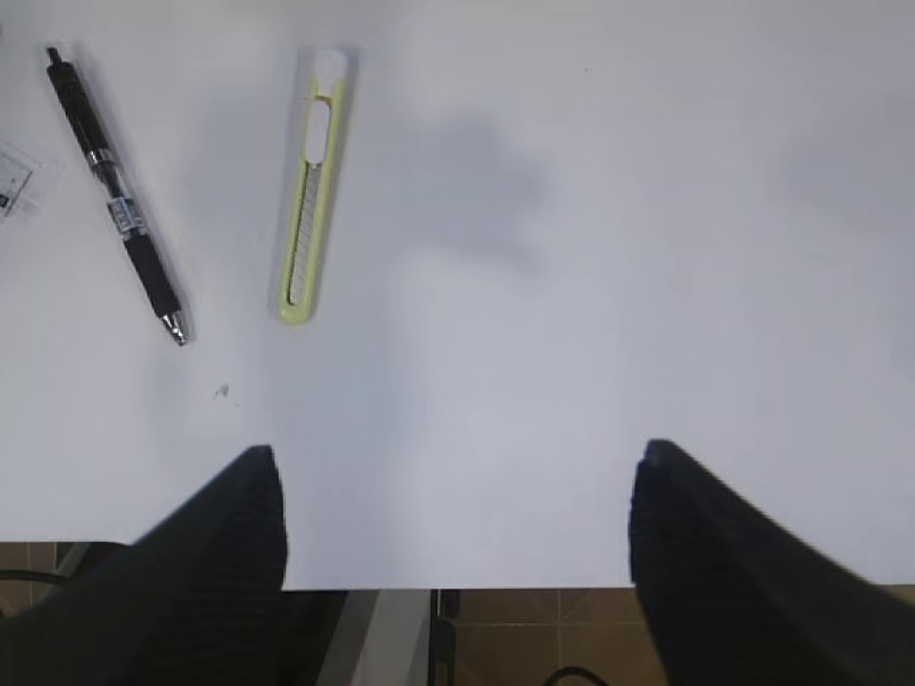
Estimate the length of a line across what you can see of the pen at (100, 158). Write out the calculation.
Actual span: about 14.5 cm
Edge pixels: (50, 47), (183, 343)
Apparent span = sqrt((183 - 50)^2 + (343 - 47)^2) = 325 px
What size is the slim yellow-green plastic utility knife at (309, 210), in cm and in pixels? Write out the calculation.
Actual span: about 12.6 cm
Edge pixels: (295, 323), (331, 50)
Apparent span = sqrt((331 - 295)^2 + (323 - 50)^2) = 275 px
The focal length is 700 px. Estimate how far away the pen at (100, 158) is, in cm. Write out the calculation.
Depth = focal length * actual span / apparent span = 700 * 14.5 / 325 = 31.2 cm
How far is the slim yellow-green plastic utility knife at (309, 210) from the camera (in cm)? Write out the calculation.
Depth = focal length * actual span / apparent span = 700 * 12.6 / 275 = 32.1 cm
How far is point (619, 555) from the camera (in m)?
0.34
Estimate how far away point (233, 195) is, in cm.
33.1
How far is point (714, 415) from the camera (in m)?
0.33
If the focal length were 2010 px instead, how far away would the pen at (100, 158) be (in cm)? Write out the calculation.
Depth = focal length * actual span / apparent span = 2010 * 14.5 / 325 = 89.7 cm
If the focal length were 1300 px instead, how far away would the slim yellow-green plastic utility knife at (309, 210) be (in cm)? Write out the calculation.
Depth = focal length * actual span / apparent span = 1300 * 12.6 / 275 = 59.6 cm
